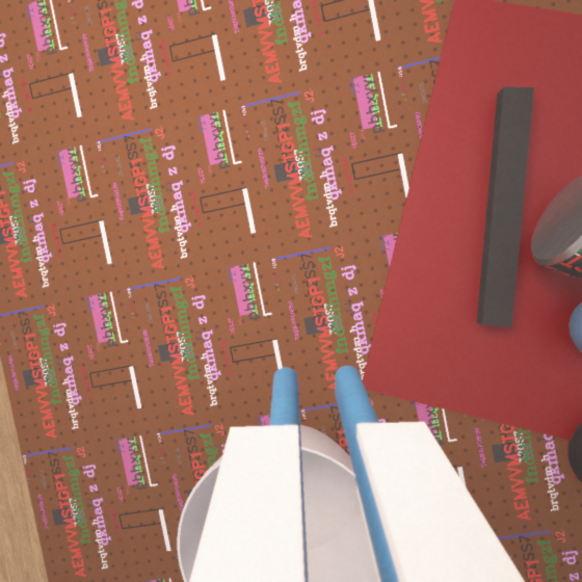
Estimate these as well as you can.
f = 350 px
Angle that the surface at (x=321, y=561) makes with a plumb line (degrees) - 18 deg
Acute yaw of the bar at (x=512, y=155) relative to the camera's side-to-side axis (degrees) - 86 deg
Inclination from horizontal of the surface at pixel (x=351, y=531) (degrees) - 72 deg
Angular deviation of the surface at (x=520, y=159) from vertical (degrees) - 90 deg
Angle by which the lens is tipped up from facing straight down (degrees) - 5 deg
